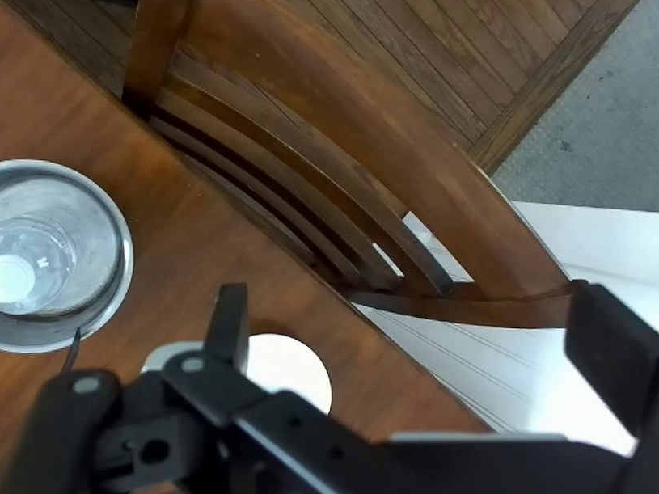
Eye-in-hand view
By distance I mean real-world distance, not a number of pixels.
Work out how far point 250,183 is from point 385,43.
96.4 centimetres
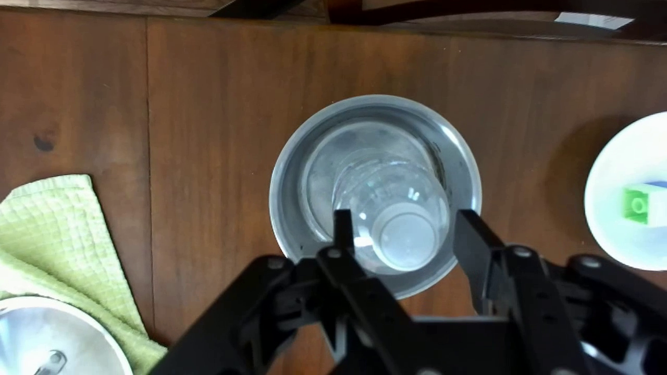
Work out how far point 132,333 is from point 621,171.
49.2 centimetres
